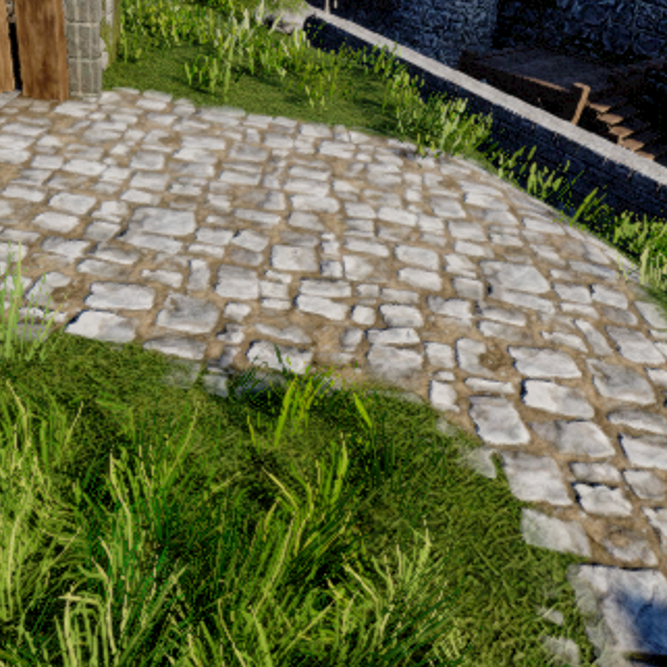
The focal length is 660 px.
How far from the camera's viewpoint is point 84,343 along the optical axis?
3.81m

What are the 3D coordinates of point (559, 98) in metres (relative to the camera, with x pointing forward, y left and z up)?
(15.72, -5.14, 5.46)

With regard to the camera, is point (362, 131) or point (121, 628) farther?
point (362, 131)

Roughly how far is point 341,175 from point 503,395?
3.07 metres

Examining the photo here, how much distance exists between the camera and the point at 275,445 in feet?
11.3

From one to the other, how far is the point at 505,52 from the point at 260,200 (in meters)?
14.8

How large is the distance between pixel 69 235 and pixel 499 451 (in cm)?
329

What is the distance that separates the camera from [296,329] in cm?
432

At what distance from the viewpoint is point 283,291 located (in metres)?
4.63

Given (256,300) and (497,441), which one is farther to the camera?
(256,300)

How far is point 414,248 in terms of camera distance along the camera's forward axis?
5.40 m

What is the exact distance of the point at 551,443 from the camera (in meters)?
3.84

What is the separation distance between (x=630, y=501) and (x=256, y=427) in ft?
6.41

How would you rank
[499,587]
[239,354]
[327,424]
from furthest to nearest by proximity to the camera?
[239,354]
[327,424]
[499,587]

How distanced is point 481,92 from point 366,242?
5.31 m

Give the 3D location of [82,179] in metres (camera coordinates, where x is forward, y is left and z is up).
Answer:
(5.42, 2.15, 1.31)

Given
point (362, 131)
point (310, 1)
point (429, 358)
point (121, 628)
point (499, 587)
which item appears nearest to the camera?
point (121, 628)

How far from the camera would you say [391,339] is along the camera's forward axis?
14.4 ft

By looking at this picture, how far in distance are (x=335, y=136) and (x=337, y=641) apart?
5.64 meters

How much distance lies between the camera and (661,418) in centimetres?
419

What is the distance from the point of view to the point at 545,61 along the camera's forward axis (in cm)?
1799

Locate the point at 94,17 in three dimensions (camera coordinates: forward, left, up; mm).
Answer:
(6493, 2470, 3249)
